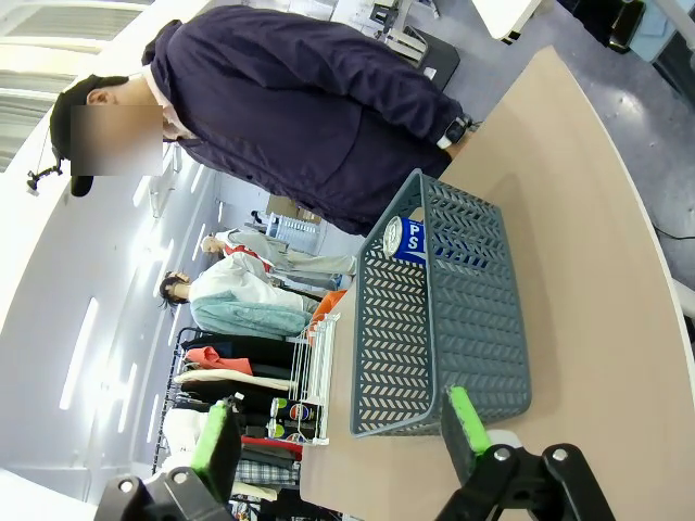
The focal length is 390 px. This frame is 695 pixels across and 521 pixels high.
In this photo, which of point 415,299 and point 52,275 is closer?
point 415,299

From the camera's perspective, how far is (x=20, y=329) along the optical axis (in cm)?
202.1

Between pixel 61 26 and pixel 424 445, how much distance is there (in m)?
4.145

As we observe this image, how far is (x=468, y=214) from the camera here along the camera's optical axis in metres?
0.461

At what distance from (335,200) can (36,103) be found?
323.5 centimetres

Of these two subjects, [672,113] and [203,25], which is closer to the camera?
[203,25]

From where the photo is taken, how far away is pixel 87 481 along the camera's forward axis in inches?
106.02

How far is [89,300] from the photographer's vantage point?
2.833 meters

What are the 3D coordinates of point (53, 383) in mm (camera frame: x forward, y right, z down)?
(2385, -2320, 910)

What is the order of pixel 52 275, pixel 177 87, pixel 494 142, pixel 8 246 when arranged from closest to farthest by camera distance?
pixel 494 142, pixel 177 87, pixel 8 246, pixel 52 275

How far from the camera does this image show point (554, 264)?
0.383 metres

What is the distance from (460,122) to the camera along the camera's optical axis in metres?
0.627

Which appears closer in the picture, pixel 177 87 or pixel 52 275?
pixel 177 87

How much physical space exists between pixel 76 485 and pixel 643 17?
4.531 meters

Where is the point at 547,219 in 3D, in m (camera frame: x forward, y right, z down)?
(0.404, 0.226, -0.055)

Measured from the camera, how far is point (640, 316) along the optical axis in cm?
26.1

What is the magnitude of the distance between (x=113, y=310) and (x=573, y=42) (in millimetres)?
3967

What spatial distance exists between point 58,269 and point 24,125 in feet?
4.093

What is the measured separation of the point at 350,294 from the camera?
113.5 cm

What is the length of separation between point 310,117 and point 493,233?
38.3 cm

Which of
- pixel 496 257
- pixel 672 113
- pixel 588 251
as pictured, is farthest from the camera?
pixel 672 113

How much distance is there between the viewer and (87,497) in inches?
104.33

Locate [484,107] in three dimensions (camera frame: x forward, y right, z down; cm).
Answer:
(211.8, 81.5, -95.6)
